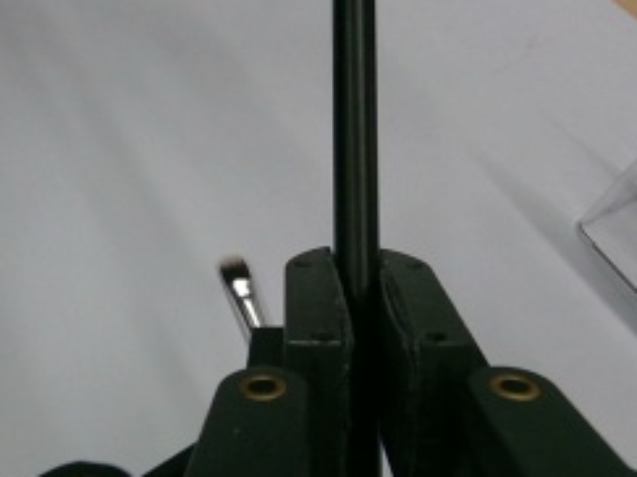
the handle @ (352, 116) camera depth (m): 0.08
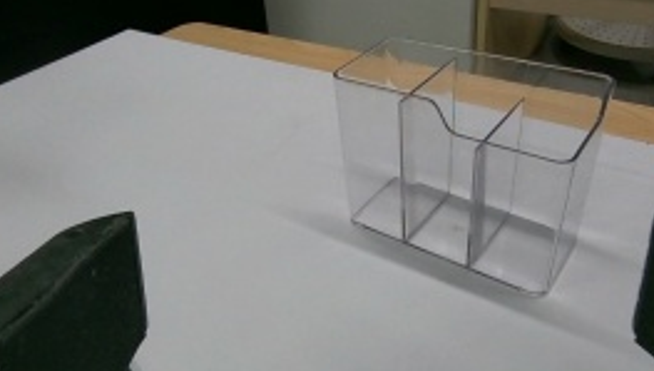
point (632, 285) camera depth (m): 0.28
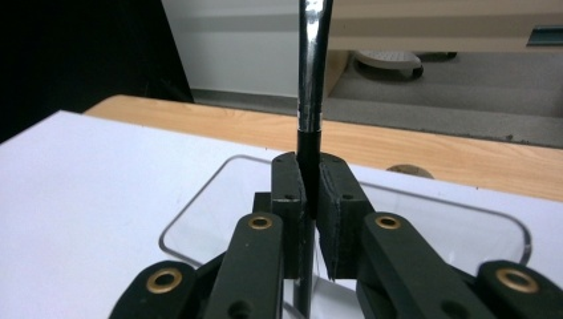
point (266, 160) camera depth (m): 0.31
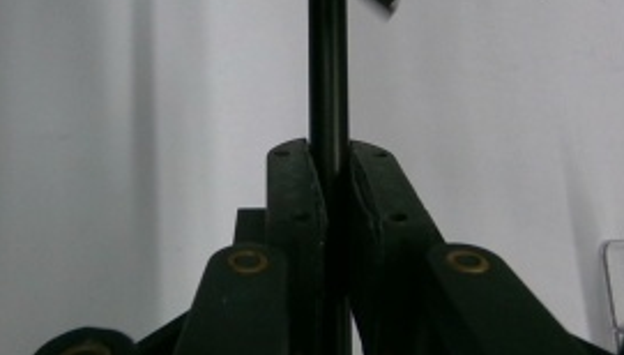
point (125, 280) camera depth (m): 0.16
